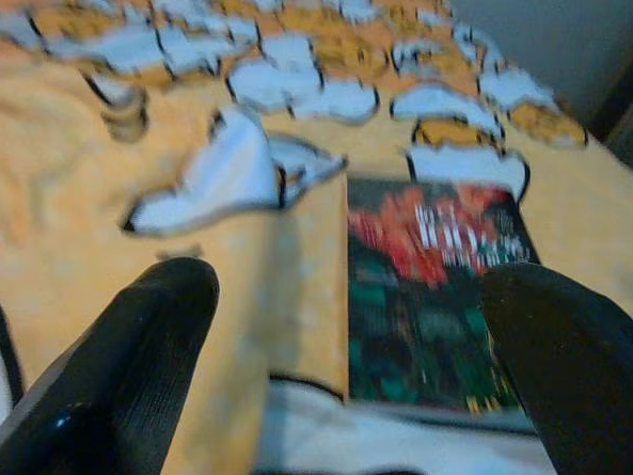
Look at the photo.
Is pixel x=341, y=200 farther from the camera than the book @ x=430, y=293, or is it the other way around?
pixel x=341, y=200
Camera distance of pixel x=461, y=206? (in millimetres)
361
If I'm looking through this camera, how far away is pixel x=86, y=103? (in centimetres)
36.0
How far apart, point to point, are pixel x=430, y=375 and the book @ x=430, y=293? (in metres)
0.060
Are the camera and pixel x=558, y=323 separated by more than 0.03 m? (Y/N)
Y.
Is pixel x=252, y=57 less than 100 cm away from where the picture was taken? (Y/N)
Y.
